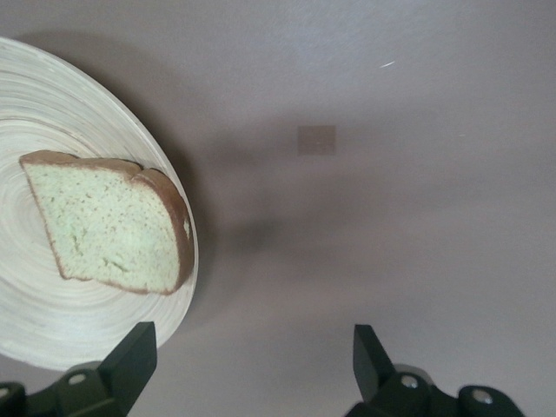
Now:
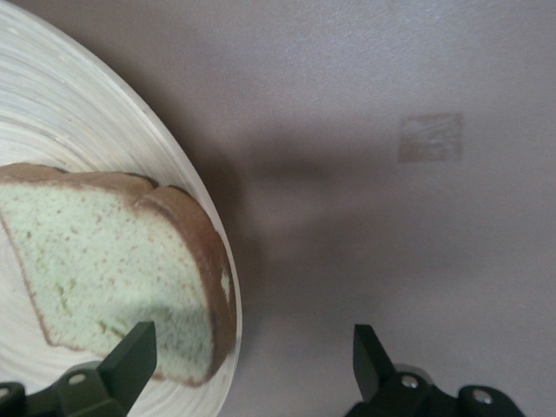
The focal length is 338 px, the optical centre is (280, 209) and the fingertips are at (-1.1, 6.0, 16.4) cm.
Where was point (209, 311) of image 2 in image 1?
[176, 244]
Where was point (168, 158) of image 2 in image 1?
[150, 150]
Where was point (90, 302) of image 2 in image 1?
[97, 244]
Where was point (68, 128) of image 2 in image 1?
[81, 128]
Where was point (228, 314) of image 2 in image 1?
[189, 246]
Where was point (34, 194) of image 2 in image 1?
[60, 172]
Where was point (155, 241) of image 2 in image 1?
[143, 202]
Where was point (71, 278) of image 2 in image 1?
[84, 228]
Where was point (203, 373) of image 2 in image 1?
[174, 284]
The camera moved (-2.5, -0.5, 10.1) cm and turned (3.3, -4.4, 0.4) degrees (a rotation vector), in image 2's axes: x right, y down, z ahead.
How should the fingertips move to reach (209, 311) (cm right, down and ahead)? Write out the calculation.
In image 1: (176, 244)
Lens distortion: small
Without the rotation = (176, 244) rotated by (-3.3, 4.4, -0.4) degrees = (203, 264)
Disparity in y = 264 - 311 = -47 px
Pixels from centre = 264 - 209 = 55 px
Depth = (focal length · move down - pixels from centre · move ahead) / disparity = (338 · (-0.5) - 55 · 10.1) / (-47) = (-169 - 555.5) / (-47) = -724.5 / (-47) = 15.4 cm
Right of the camera = (x - centre x) · depth / focal length = (209 - 280) · 15.4 / 338 = -3.2 cm
Down from the camera = (y - centre y) · depth / focal length = (311 - 209) · 15.4 / 338 = 4.6 cm
From the fingertips = (right, down, depth) - fingertips = (-3.2, 4.6, 15.4) - (-1.1, 6.0, 16.4) = (-2.1, -1.4, -1.0) cm
Between the fingers? maybe
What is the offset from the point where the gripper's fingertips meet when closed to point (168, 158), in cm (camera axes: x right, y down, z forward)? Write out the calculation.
In image 1: (150, 150)
Lens distortion: small
Without the rotation = (150, 150) rotated by (-3.3, 4.4, -0.4) degrees = (180, 172)
Disparity in y = 172 - 158 = 14 px
Pixels from centre = 172 - 209 = -37 px
Depth = (focal length · move down - pixels from centre · move ahead) / disparity = (338 · (-0.5) - (-37) · 10.1) / 14 = (-169 - (-373.7)) / 14 = 204.7 / 14 = 14.6 cm
Right of the camera = (x - centre x) · depth / focal length = (168 - 280) · 14.6 / 338 = -4.8 cm
Down from the camera = (y - centre y) · depth / focal length = (158 - 209) · 14.6 / 338 = -2.2 cm
From the fingertips = (right, down, depth) - fingertips = (-4.8, -2.2, 14.6) - (-1.1, 6.0, 16.4) = (-3.7, -8.2, -1.8) cm
Between the fingers? no
